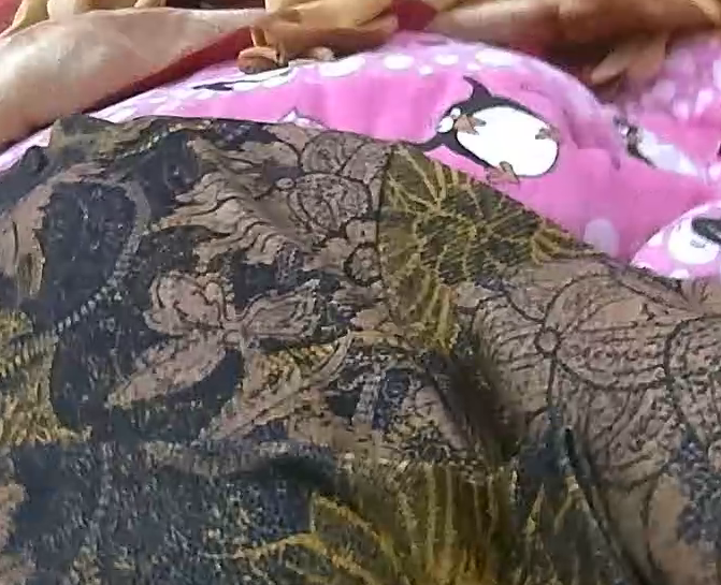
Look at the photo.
how far away is point column 707, row 60 from the camera in this shot
A. 0.343 m B. 0.603 m
A
Length of the straight line joining point column 711, row 401 and point column 177, row 288?
A. 0.125 m B. 0.073 m
A
Tell me the distance between the camera and point column 681, row 347.
A. 0.109 m B. 0.074 m
A
How far does point column 177, row 288 lie from the point of view of this shot?
A. 0.080 m B. 0.697 m C. 0.164 m D. 0.338 m
C
How far into the scene is point column 13, row 443, counting from the camera?
A. 0.098 m B. 0.317 m C. 0.144 m D. 0.214 m
C
Estimate the camera's range to point column 200, row 315.
A. 0.075 m B. 0.333 m C. 0.157 m
C
